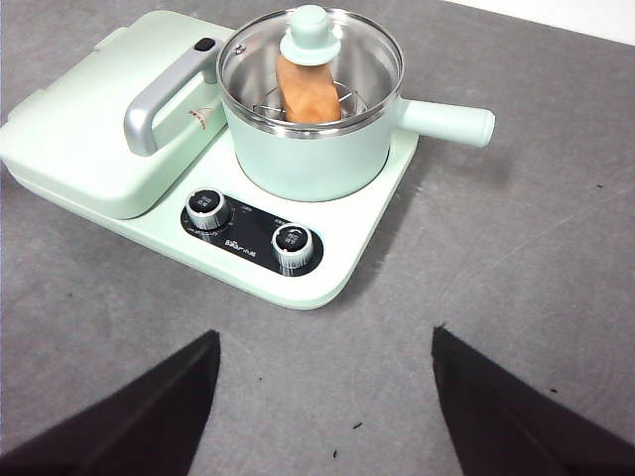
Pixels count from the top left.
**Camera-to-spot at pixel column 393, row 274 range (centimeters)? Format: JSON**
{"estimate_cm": 43.0}

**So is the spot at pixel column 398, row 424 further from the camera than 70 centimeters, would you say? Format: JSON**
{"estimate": false}

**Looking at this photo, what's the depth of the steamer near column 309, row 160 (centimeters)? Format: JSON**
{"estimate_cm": 35.9}

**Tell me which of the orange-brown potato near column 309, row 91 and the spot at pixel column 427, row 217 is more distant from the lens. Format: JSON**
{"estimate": "spot at pixel column 427, row 217"}

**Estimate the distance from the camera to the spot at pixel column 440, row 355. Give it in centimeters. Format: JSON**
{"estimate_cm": 11.5}

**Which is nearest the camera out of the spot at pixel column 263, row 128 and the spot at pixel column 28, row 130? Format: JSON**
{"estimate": "spot at pixel column 263, row 128"}

